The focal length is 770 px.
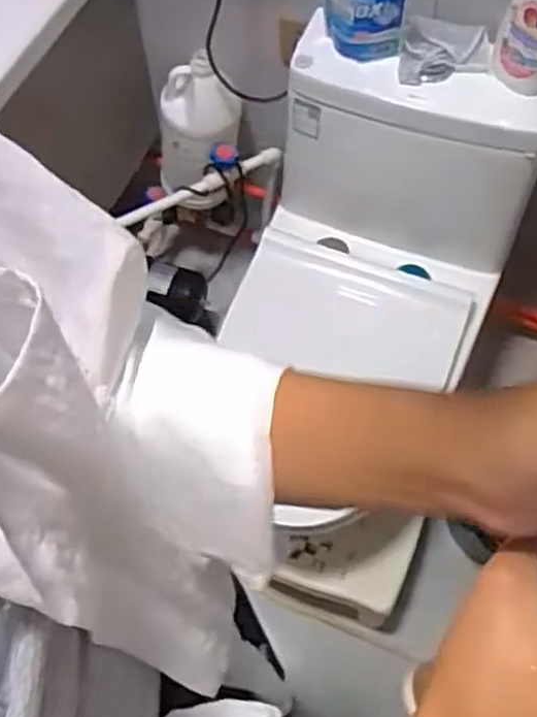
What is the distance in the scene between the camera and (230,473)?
0.34 m

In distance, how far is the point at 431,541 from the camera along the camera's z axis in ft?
4.72

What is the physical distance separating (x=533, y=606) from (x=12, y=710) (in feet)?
0.60

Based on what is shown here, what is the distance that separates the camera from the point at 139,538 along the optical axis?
330 mm

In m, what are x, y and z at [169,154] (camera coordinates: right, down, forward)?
(-0.186, -0.385, 1.394)

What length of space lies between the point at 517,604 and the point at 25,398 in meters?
0.19

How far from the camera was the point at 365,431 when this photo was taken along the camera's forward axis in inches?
12.35

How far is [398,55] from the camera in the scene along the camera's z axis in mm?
1058

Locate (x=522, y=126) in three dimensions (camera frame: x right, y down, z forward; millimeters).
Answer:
(350, -325, 1046)

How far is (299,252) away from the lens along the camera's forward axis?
131.5 centimetres

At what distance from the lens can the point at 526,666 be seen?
29.2cm

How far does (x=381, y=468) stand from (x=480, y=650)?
0.07 metres

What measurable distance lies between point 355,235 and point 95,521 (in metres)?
1.09

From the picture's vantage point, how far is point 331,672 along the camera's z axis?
142.2 centimetres

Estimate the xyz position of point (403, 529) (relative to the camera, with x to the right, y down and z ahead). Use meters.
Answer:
(0.222, 0.275, 1.335)

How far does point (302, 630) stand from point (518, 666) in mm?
1215

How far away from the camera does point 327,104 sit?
1112 millimetres
